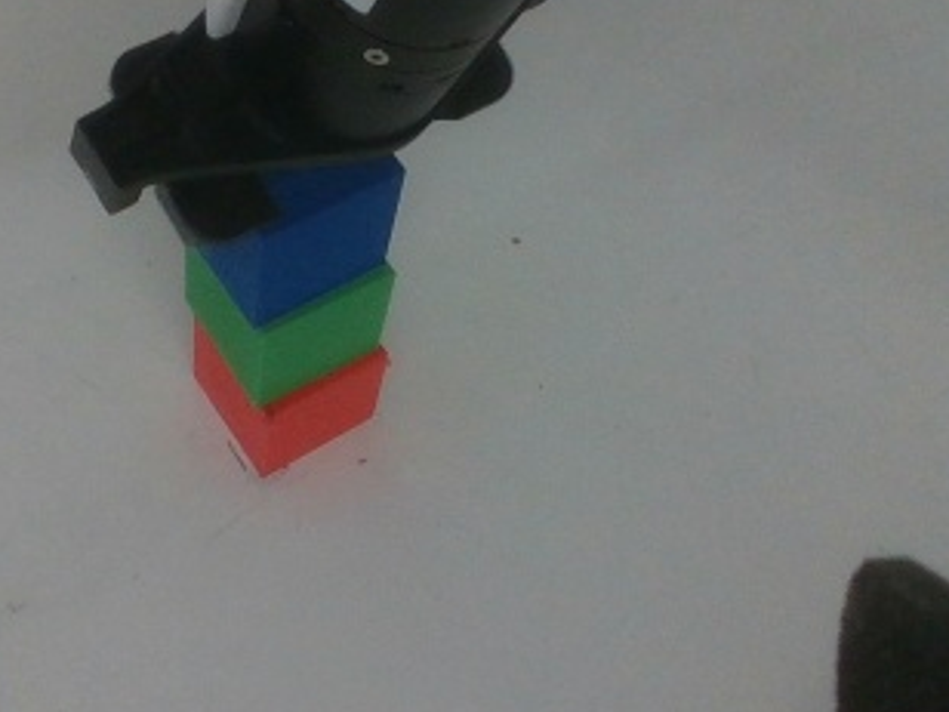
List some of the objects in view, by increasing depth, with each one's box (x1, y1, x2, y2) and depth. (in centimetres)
green cube: [185, 250, 394, 407]; 45.0 cm
red cube: [194, 321, 388, 475]; 48.8 cm

